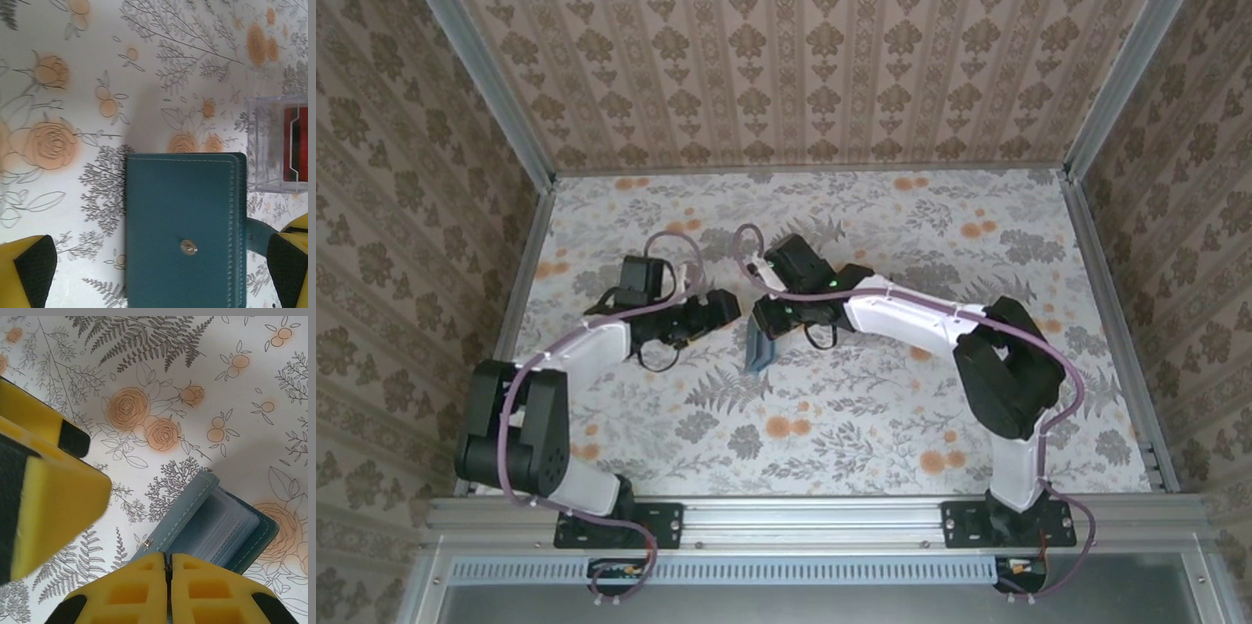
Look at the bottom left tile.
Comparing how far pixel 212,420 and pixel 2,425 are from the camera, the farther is pixel 212,420.
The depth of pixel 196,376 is 8 in.
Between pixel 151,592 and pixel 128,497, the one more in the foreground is pixel 151,592.
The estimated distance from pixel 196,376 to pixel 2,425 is 6 in.
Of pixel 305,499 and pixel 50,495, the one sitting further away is pixel 305,499.
